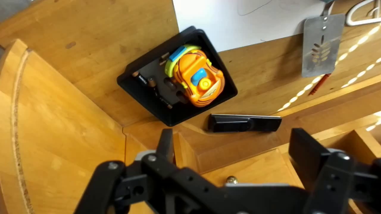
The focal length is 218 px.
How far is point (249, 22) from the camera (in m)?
0.39
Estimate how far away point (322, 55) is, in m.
0.43
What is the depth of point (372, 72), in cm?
54.5
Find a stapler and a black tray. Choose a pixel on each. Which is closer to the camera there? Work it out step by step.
Stapler: pixel (235, 124), depth ≈ 55.5 cm
Black tray: pixel (178, 114), depth ≈ 48.4 cm
Compare the depths: 48.4 < 55.5
Closer to the camera: black tray
